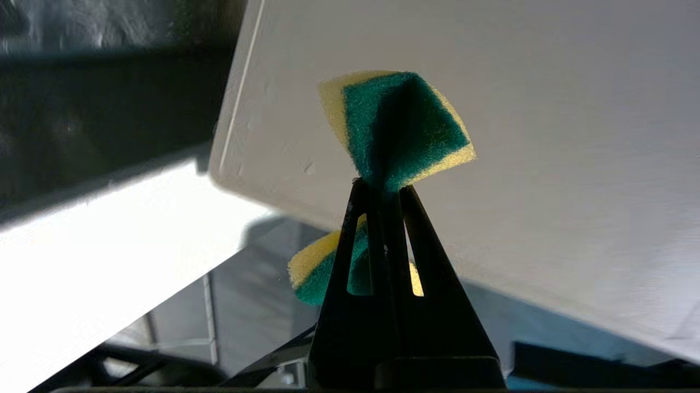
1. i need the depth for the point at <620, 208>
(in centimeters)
~19.3cm
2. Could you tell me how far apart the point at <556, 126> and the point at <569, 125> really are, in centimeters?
~0.6cm
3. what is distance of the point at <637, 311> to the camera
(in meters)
~0.210m
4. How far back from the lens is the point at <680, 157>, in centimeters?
~18.3cm
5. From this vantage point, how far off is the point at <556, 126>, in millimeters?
~190mm
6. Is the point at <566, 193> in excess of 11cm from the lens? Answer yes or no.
yes
